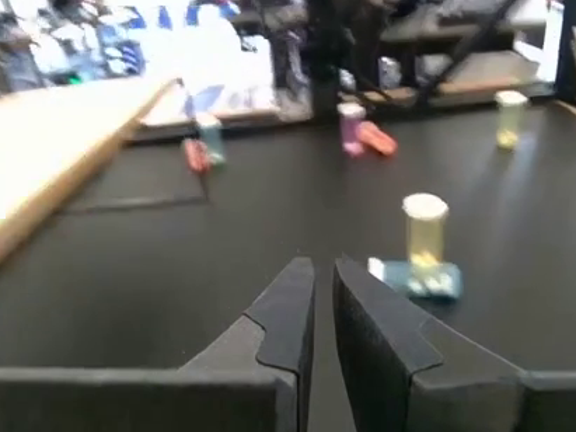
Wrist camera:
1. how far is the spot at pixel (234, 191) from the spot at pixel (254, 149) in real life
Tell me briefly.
About 5.6 in, straight-line.
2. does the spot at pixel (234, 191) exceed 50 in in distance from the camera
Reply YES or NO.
NO
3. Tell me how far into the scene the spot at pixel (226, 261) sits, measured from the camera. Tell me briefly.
16.0 in.
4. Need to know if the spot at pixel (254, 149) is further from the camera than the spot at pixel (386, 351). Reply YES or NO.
YES
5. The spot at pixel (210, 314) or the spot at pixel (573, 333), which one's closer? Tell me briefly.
Should be the spot at pixel (573, 333).
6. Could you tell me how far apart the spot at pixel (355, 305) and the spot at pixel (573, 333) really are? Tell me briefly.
Around 10.5 in.
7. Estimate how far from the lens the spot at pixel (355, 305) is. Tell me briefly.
Estimated at 3.3 in.
